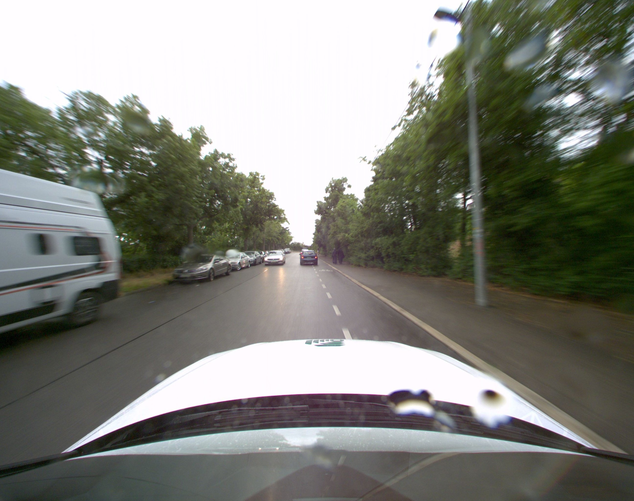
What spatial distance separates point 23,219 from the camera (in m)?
4.18

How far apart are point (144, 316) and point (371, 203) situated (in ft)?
46.4

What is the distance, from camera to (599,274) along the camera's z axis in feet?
18.7

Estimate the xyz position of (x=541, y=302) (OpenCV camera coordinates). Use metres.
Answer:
(5.63, 1.36, 6.07)

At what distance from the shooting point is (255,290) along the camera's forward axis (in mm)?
8829

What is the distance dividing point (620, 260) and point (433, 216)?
26.3 feet

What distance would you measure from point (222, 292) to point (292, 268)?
382 inches

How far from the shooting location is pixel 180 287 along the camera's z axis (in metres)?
11.1

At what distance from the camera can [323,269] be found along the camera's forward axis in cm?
1820

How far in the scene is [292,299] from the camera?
284 inches

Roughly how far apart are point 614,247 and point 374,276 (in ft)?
26.0

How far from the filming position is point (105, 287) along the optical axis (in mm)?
5744

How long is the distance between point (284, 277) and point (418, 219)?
8724 mm

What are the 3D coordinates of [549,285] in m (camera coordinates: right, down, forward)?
(6.41, 1.00, 6.67)

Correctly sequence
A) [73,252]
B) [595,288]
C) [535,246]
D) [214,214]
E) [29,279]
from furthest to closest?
[214,214], [535,246], [595,288], [73,252], [29,279]

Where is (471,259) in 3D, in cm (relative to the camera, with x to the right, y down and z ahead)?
(641, 45, 1012)

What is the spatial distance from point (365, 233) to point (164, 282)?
1579cm

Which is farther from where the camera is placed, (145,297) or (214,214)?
(214,214)

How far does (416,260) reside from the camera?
13.3 m

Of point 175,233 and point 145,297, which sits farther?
point 175,233

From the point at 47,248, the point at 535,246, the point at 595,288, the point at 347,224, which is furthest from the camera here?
the point at 347,224

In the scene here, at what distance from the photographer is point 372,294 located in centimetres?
817

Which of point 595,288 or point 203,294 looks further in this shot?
point 203,294
